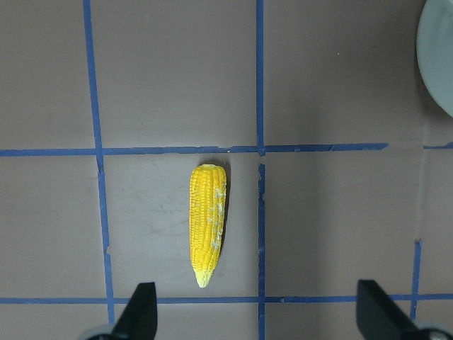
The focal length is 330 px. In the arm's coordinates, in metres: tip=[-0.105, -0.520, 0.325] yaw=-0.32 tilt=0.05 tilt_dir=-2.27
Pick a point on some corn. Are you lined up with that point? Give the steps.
Corn: at (208, 180)
Spot straight below the gripper: (241, 176)
Gap right in the image ≈ -0.046 m
Gap up in the image ≈ 0.002 m
Image right, in the arm's axes = (cos(yaw), sin(yaw)) = (cos(-0.32), sin(-0.32)) = (0.949, -0.315)
Image up, in the arm's axes = (-sin(yaw), cos(yaw)) = (0.315, 0.949)
Move = gap right × image right + gap up × image up = -0.046 × (0.949, -0.315) + 0.002 × (0.315, 0.949) = (-0.043, 0.016) m
Target = tip + move = (-0.105, -0.520) + (-0.043, 0.016) = (-0.148, -0.504) m
Length of the move = √((-0.043)² + 0.016²) = 0.046 m
Lined up (within 0.02 m)? 0.046 ≥ 0.02, so no
